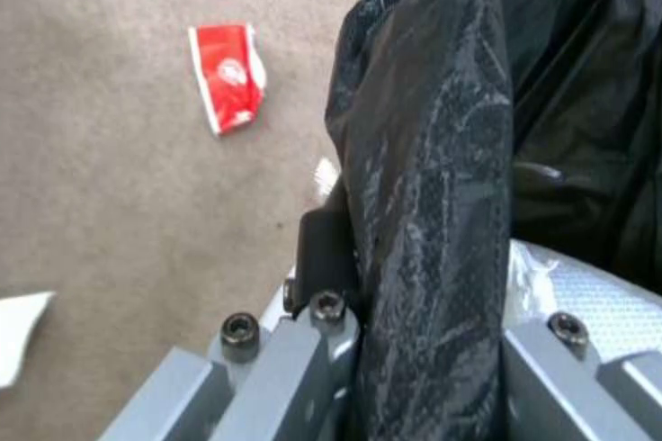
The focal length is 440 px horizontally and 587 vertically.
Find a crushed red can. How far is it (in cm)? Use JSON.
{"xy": [228, 67], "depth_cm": 67.9}
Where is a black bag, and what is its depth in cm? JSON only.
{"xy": [543, 86], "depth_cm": 17.5}
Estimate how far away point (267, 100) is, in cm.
72.0
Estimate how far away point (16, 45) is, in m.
0.59
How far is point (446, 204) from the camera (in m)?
0.09
